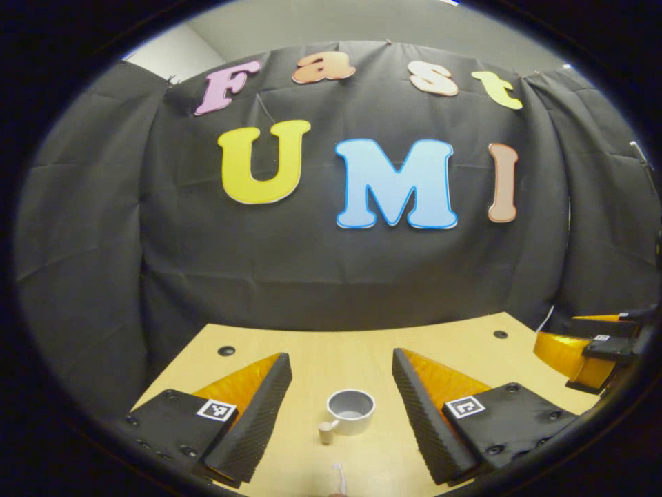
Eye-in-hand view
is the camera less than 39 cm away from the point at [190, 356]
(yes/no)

No

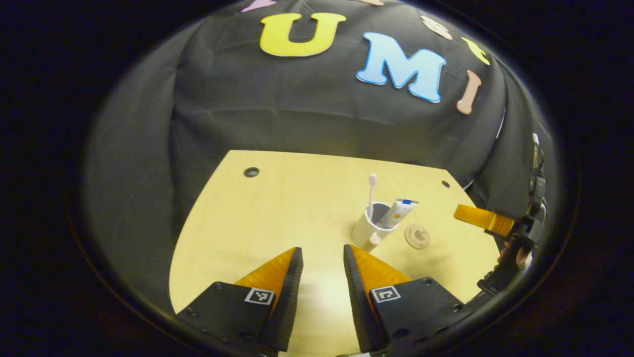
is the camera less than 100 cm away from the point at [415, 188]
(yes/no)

Yes

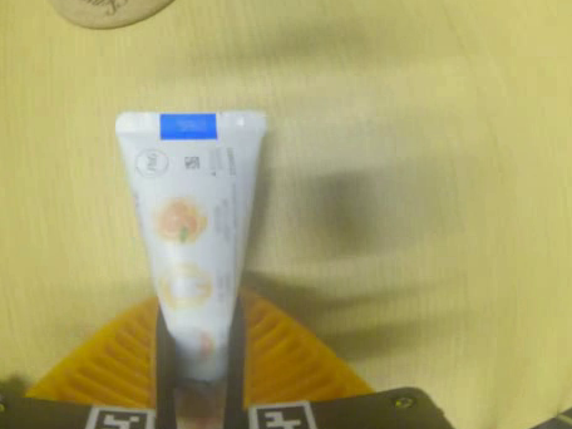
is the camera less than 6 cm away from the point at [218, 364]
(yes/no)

No

